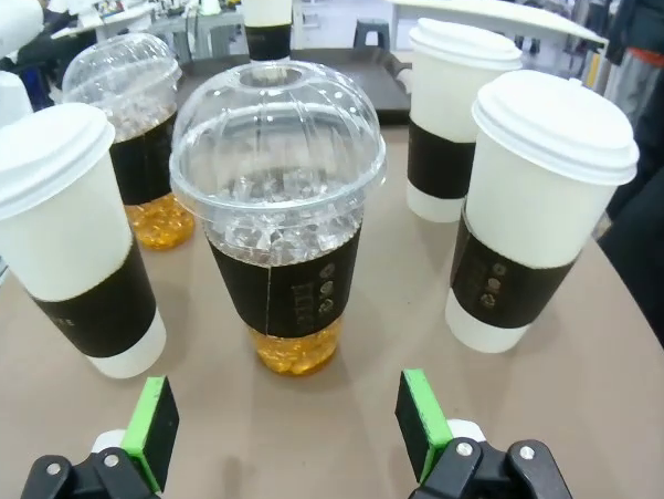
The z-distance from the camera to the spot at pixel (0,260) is 51.2 centimetres.
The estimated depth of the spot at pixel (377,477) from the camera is 19.7 centimetres.
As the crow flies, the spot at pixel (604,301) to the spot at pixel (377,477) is 24.3 centimetres.
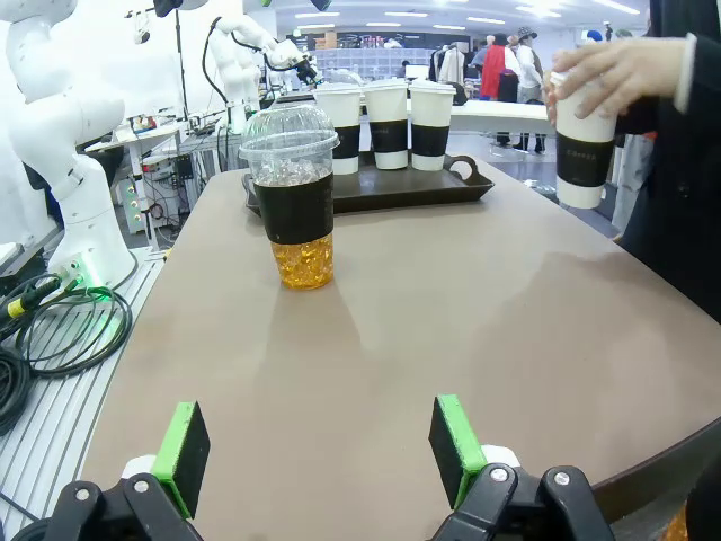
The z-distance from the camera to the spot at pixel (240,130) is 216.1 centimetres.
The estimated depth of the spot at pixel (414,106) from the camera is 70.3 centimetres.
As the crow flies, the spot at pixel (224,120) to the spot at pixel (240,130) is 20.6 centimetres.
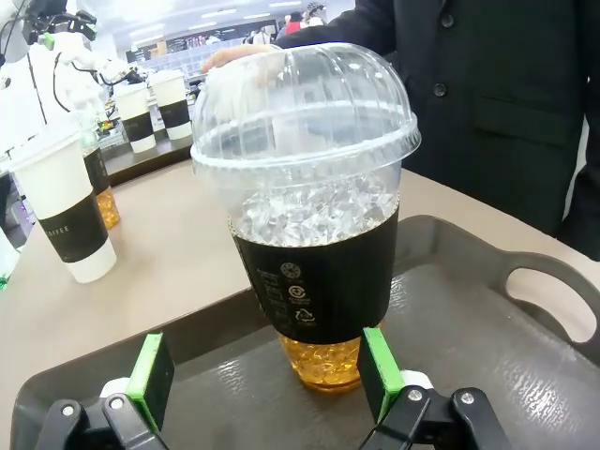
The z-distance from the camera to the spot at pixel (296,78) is 10.3 centimetres.
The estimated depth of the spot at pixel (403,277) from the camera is 26.8 centimetres.
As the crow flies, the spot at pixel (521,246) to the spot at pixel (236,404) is 28.0 centimetres.
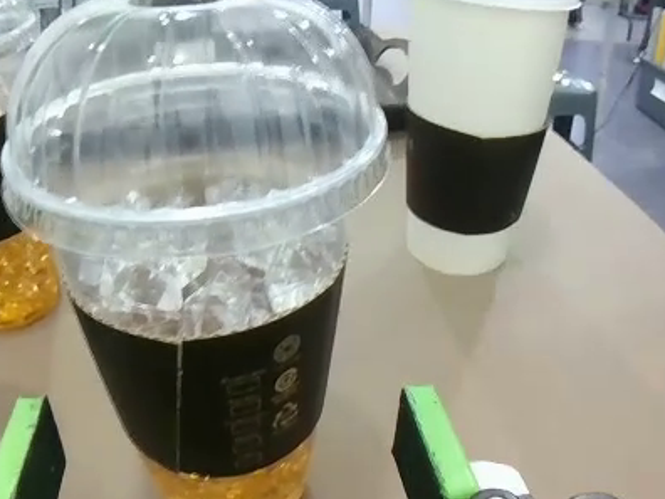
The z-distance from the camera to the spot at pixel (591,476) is 22.4 centimetres.
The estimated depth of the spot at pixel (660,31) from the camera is 284.0 centimetres.
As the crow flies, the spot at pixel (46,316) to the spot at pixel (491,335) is 23.0 centimetres.
